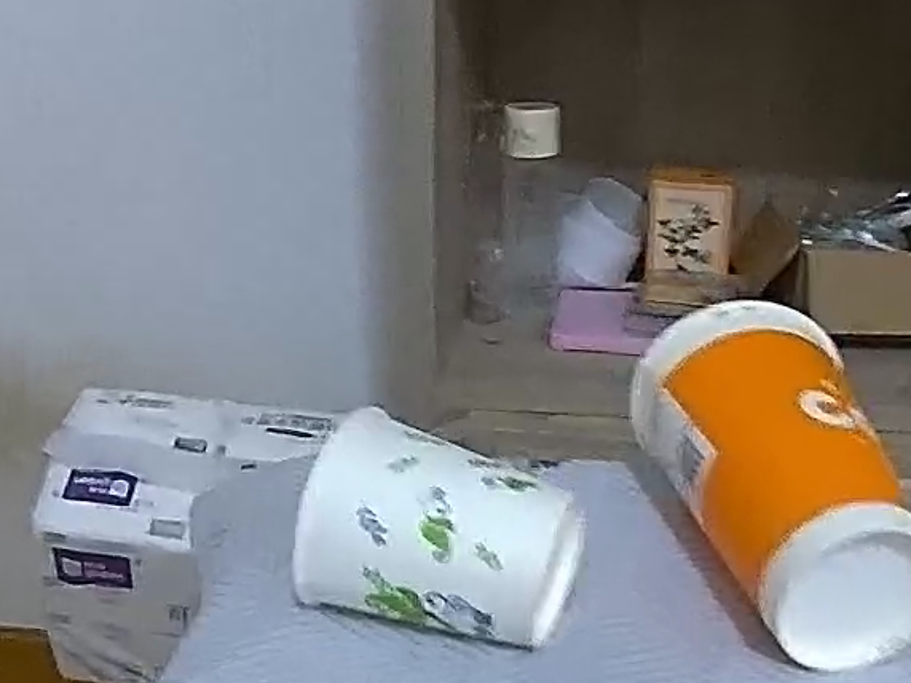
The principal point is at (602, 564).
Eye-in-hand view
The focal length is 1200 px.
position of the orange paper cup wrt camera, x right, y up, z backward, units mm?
(58, -2, -384)

